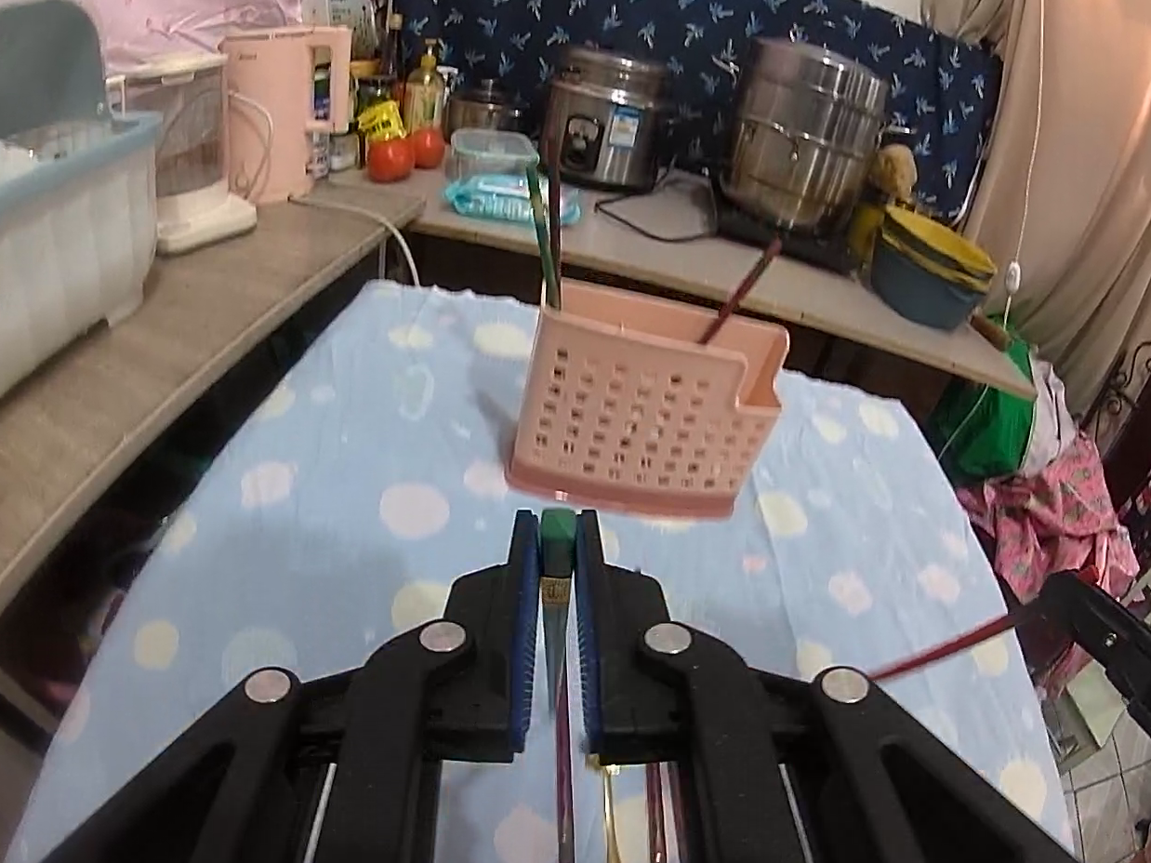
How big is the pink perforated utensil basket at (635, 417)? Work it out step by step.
Actual span: about 16.0 cm
Edges: (628, 512), (672, 303)
Apparent span = sqrt((672 - 628)^2 + (512 - 303)^2) = 214 px
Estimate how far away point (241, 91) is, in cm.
59.5
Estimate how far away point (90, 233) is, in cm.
33.6
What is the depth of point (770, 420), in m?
0.392
